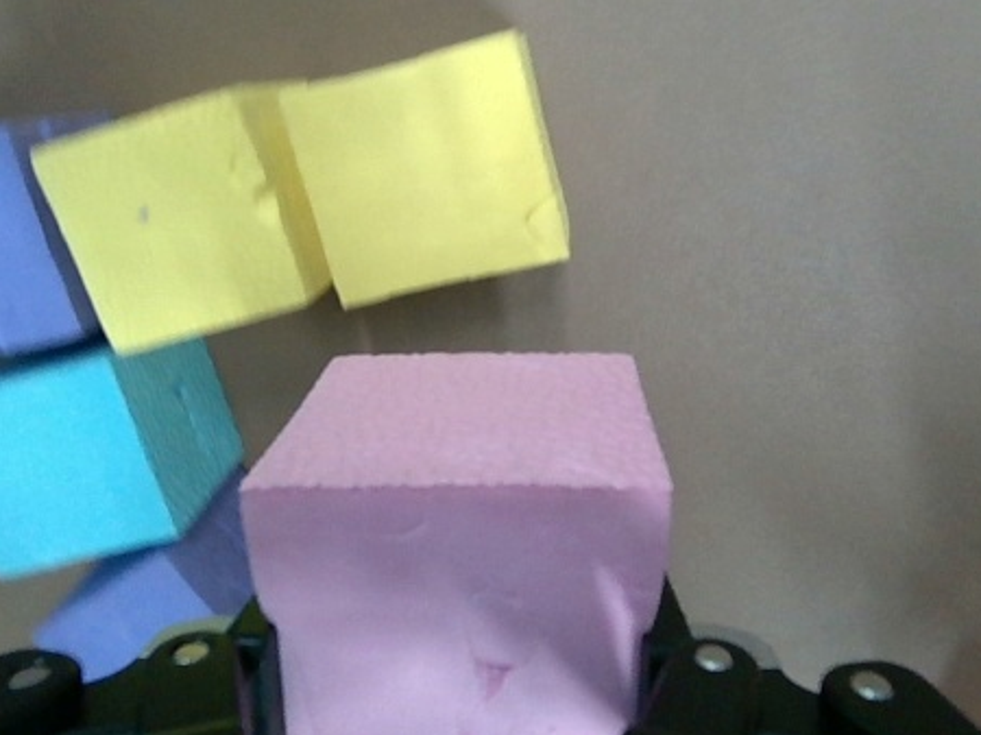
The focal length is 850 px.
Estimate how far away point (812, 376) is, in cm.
28.8
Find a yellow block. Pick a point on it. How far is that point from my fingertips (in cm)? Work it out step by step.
Where the fingertips would meet: pixel (474, 605), depth ≈ 16.4 cm
Yellow block: pixel (179, 206), depth ≈ 21.8 cm
Ahead = object depth - fingertip depth = 21.8 - 16.4 = 5.4 cm
Right of the fingertips ≈ -8.0 cm
Down from the fingertips ≈ -8.3 cm
Total distance = √(ahead² + right² + down²) = √(5.4² + (-8.0)² + (-8.3)²) = 12.7 cm
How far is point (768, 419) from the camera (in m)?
0.293
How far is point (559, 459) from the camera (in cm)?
12.3
